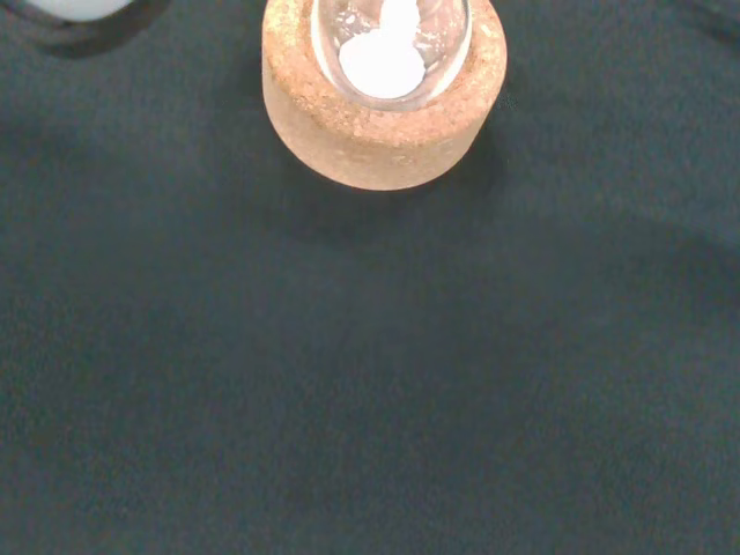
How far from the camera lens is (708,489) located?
22.2 cm

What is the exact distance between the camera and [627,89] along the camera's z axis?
10.63 inches

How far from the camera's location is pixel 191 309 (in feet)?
0.705

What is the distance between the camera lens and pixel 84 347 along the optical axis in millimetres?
206

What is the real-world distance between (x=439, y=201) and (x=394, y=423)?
77 millimetres

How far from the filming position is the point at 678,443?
0.739 ft

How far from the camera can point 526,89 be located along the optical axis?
0.862 ft

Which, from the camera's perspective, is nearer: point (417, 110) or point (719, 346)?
point (417, 110)

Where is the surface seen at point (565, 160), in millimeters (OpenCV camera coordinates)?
(69, -43, 255)

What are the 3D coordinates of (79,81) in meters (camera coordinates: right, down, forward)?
(-0.097, -0.065, 0.235)

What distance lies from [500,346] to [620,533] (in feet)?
0.214

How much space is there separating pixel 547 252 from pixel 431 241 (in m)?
0.040

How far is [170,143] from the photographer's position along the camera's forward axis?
9.15 inches

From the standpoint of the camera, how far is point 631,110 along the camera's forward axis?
0.876 feet

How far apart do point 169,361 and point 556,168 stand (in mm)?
148

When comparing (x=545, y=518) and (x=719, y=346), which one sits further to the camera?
(x=719, y=346)

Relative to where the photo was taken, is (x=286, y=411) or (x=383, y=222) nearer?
(x=286, y=411)
